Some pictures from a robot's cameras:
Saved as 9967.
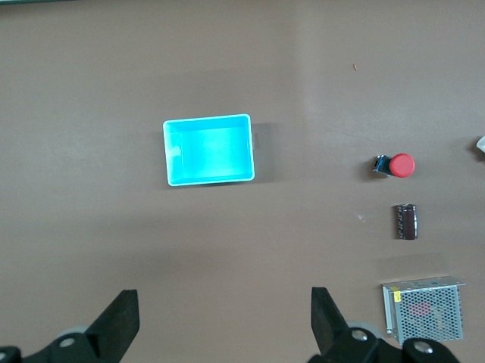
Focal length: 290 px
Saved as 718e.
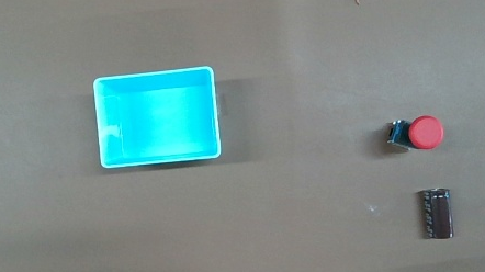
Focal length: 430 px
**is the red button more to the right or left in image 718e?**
right

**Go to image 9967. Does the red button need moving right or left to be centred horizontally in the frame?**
left

